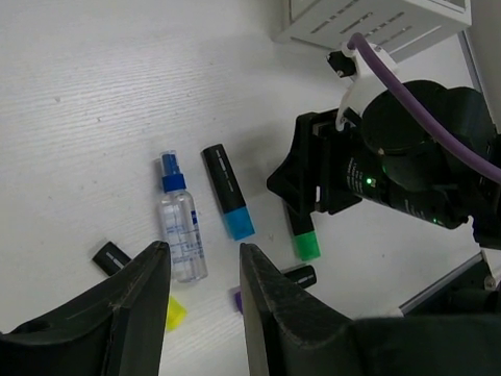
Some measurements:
After a 30 centimetres push forward along its pointing axis, is the end effector still shy of the blue highlighter?
nope
